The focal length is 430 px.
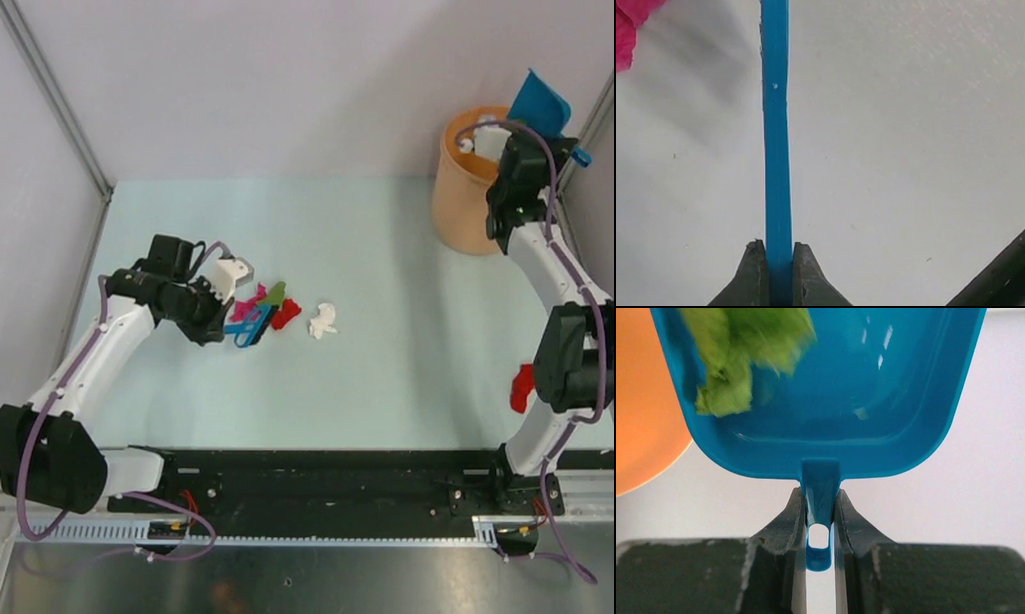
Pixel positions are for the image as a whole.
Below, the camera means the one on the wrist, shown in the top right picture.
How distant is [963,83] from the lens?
281 mm

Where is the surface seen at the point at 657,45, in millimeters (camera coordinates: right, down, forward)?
(-94, -62, 248)

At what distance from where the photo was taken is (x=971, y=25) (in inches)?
10.78

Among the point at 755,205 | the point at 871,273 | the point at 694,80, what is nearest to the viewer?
the point at 694,80

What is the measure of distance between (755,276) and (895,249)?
0.21 meters

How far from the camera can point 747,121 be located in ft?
0.87

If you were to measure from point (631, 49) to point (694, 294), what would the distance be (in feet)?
0.53

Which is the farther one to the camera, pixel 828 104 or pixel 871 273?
pixel 871 273

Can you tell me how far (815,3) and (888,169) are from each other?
112mm

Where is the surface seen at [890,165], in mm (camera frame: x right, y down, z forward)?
(45, 8, 285)

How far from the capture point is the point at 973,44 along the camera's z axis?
277mm

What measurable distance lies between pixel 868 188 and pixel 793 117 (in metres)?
0.07

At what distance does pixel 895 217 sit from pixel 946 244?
0.04 m

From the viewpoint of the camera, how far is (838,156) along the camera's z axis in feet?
0.91

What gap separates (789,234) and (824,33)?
16.4 centimetres

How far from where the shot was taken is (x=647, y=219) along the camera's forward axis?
10.55 inches

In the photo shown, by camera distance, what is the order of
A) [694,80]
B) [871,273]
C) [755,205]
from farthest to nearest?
[871,273]
[755,205]
[694,80]

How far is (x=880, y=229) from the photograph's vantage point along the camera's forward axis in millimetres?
295

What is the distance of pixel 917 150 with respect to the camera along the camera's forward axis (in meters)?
0.29

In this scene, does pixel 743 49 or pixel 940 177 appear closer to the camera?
pixel 743 49

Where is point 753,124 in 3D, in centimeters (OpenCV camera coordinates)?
(-4.1, -1.7, 26.6)

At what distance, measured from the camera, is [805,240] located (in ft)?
0.94

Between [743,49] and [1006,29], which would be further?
[1006,29]
